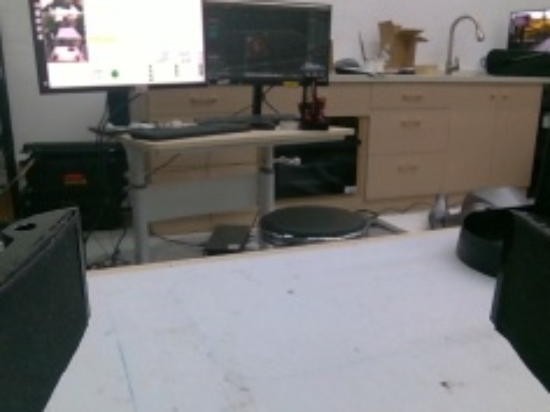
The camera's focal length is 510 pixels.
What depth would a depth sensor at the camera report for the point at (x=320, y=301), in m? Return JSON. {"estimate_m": 0.40}
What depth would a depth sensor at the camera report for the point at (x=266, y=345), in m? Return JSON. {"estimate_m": 0.33}
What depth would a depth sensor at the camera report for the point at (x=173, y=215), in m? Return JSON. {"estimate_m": 1.98}
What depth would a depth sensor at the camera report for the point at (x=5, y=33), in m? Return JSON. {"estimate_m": 2.63}
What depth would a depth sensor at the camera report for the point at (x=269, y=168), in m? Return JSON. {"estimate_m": 2.13}
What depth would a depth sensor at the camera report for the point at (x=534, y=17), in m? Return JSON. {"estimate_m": 3.53}
